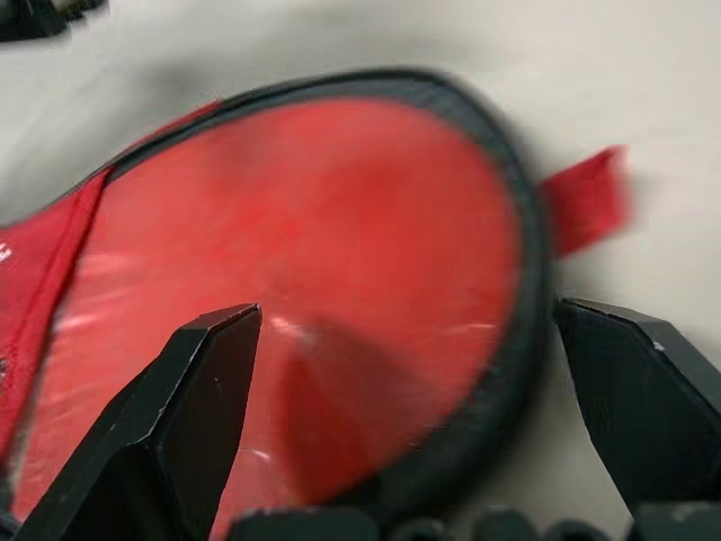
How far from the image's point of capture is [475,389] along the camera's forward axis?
0.311ft

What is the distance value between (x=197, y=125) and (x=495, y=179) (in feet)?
0.421

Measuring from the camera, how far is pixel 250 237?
13.5cm

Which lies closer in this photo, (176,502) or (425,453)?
(176,502)

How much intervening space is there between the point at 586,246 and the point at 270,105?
0.418ft

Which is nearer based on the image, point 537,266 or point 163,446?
point 163,446

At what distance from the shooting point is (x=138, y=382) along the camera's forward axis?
0.066m

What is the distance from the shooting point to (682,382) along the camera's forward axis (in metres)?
0.063

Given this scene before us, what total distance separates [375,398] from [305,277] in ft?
0.135

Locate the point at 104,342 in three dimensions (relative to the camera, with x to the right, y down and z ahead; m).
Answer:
(-0.078, 0.022, 0.135)

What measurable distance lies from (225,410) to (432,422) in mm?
43

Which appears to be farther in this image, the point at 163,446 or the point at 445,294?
the point at 445,294

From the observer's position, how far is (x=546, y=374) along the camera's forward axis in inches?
3.85

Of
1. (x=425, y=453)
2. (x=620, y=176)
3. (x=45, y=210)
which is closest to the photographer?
(x=425, y=453)

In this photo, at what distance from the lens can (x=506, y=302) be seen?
0.335 feet

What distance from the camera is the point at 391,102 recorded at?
0.154 meters

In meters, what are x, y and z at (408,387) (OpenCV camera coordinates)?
(0.012, 0.027, 0.100)

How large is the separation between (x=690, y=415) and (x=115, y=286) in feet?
0.477

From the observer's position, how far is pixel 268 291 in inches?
4.76

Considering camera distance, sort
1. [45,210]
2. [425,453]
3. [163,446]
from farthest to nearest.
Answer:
[45,210], [425,453], [163,446]

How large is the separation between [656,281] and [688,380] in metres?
0.052

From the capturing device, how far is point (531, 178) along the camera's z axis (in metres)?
0.123

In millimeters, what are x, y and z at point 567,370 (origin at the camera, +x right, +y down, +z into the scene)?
(47, 22, 98)
